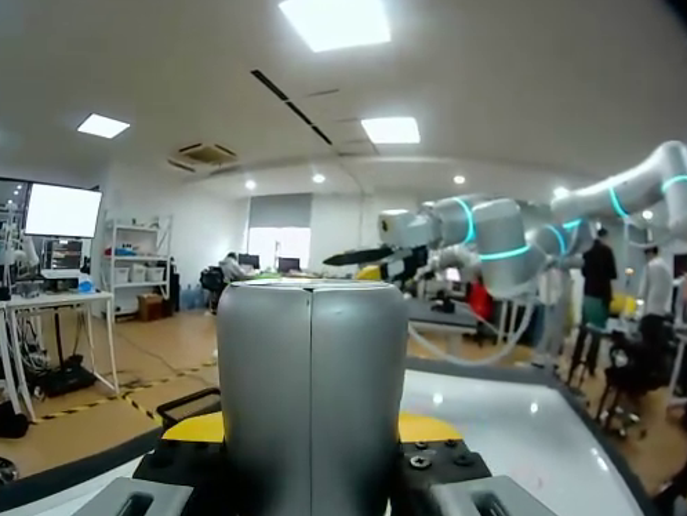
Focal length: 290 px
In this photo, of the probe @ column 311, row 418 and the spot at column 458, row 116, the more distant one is the spot at column 458, row 116.
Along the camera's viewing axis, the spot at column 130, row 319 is 137 in out.
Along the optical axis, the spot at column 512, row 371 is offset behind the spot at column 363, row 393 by 22 in.
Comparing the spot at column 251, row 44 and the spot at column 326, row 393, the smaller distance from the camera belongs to the spot at column 326, row 393.
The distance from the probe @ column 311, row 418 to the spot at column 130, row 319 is 186 in.
